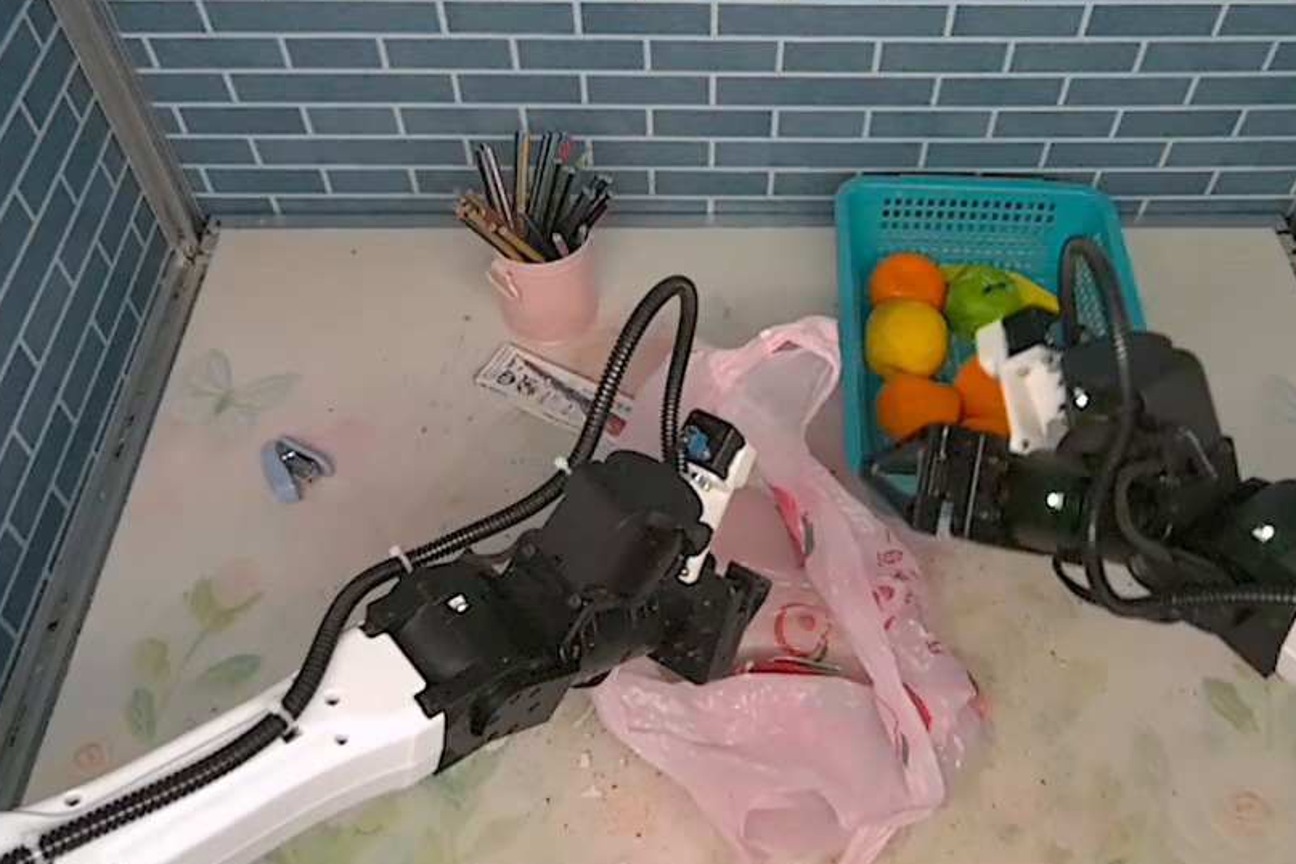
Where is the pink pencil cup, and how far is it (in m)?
(530, 293), 1.064 m
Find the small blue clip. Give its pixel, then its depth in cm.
(289, 466), 101.8 cm
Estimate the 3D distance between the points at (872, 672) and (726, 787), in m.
0.13
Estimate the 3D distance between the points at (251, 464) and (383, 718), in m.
0.60
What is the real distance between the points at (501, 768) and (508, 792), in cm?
1.8
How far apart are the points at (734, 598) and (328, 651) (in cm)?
23.9
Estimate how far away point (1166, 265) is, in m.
1.22
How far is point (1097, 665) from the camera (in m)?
0.93
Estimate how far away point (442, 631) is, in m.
0.54
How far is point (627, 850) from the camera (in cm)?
84.2
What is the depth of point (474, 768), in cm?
87.4
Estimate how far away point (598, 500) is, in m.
0.57
